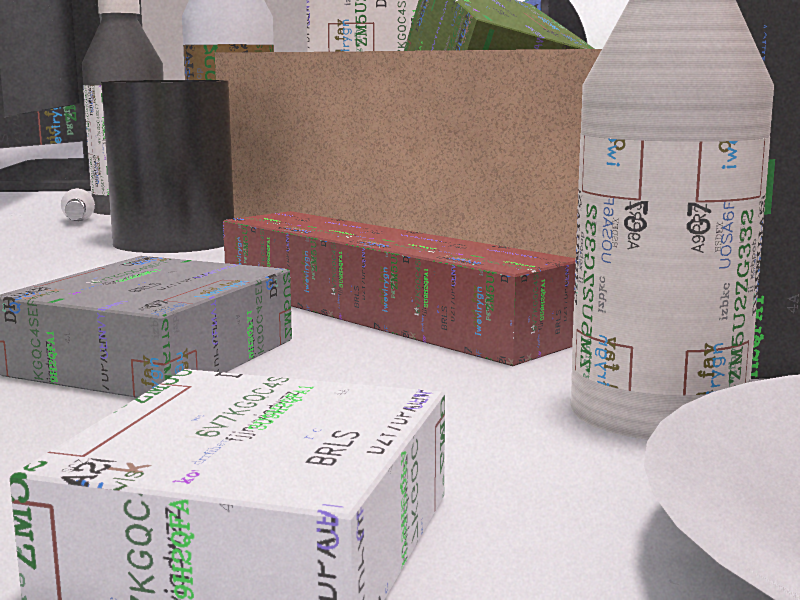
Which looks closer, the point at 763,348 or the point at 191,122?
the point at 763,348

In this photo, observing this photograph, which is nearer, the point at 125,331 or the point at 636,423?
the point at 636,423

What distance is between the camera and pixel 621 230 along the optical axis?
0.993 ft

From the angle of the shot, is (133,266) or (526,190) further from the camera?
(526,190)

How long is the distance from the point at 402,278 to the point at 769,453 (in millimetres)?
189

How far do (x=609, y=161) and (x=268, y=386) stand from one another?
122 mm

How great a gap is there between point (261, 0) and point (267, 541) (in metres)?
0.63

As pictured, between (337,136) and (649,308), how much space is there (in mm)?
380

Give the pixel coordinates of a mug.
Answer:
[168,163]

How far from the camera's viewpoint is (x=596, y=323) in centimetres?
31.6

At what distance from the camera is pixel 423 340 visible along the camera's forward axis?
41.9cm

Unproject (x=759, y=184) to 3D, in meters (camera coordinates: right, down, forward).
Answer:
(0.108, -0.035, 0.302)

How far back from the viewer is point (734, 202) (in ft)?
0.97

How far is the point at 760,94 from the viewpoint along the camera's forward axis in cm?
29.3

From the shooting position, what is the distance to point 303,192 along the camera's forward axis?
675 millimetres

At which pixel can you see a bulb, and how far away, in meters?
[77, 204], 0.711 meters

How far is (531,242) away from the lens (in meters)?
0.58

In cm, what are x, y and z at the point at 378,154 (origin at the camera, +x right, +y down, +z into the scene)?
(-1.3, -9.1, 63.1)

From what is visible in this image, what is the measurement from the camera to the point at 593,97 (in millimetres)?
306
